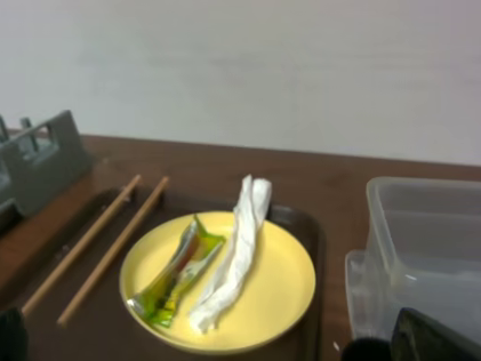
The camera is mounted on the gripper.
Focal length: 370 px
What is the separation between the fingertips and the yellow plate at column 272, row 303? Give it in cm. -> 26.1 centimetres.
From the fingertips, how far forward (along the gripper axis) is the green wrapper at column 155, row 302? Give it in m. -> 0.194 metres.
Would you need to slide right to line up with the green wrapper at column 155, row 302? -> No.
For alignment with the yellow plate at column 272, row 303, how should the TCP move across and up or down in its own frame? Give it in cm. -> Right: 6.1 centimetres; down: 15.4 centimetres.
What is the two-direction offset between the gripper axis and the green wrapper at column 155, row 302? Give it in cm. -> Left: 4.5 centimetres; down: 14.7 centimetres.
